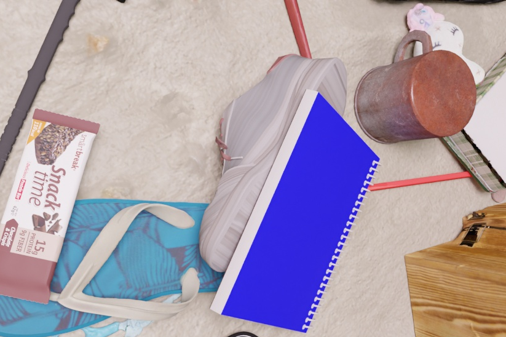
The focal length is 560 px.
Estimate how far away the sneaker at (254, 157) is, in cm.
54.4
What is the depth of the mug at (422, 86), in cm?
61.2
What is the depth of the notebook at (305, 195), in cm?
55.9
